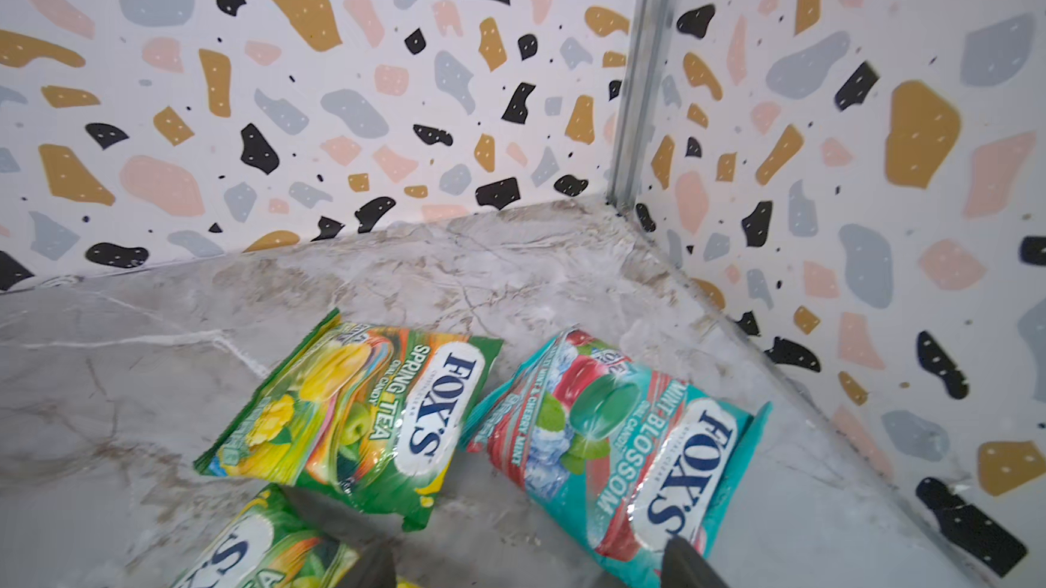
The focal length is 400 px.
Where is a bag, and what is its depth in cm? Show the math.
Location: (347, 426)
Opposite edges: (323, 492), (369, 325)
Size in pixels = √((369 - 323)² + (492 - 325)²) = 173 px
Actual size ≈ 11.2 cm
Depth = focal length × actual size / size in pixels = 400 × 11.2 / 173 = 25.9 cm
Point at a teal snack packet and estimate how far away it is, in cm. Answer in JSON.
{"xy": [627, 450], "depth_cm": 22.5}
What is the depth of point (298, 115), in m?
0.389
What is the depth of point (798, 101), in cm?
32.2
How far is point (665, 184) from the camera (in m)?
0.493
